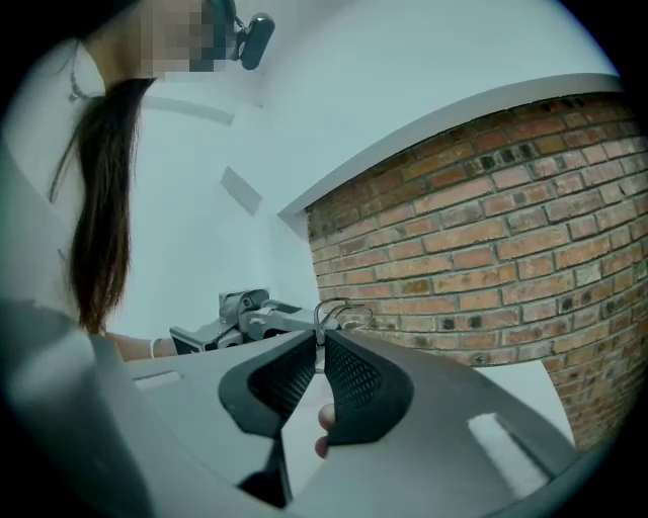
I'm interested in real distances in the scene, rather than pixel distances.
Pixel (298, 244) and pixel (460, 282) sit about 632 millimetres from each other.
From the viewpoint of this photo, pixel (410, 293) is 427 millimetres away.
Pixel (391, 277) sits 470 millimetres from the camera.
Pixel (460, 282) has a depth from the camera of 330 millimetres.
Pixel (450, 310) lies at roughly 346 millimetres from the camera.
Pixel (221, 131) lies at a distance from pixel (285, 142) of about 430 millimetres.
